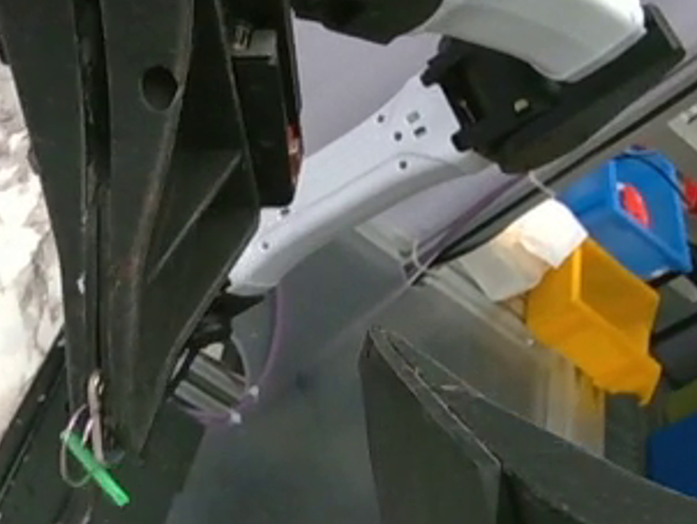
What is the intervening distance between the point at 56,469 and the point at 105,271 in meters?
0.50

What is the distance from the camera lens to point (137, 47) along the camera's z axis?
0.618ft

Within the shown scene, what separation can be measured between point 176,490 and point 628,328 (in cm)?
65.4

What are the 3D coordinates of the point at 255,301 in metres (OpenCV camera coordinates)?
(-0.069, 0.028, 0.653)

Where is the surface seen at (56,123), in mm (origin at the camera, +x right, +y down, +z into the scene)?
(-65, -31, 194)

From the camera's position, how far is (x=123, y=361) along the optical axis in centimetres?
19.5

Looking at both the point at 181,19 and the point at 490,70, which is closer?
the point at 181,19

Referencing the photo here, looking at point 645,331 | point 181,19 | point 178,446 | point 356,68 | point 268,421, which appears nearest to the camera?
point 181,19

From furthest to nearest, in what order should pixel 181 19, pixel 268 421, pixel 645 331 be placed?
pixel 645 331 → pixel 268 421 → pixel 181 19

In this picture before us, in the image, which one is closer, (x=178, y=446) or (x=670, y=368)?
(x=178, y=446)

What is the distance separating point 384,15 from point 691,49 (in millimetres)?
555

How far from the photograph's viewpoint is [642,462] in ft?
8.71

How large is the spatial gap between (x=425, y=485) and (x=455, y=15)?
1.042ft

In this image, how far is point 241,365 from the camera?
2.611 feet

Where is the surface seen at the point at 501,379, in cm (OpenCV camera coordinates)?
(16.4, 12.9, 103.5)

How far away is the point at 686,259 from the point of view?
3.942 ft

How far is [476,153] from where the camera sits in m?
0.56

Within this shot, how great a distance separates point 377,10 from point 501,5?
0.346ft

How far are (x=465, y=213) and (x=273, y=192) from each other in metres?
0.73

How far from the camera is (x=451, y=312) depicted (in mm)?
1033

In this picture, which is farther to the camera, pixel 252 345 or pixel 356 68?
pixel 356 68

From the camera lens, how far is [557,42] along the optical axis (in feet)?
1.52

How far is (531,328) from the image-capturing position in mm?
1107
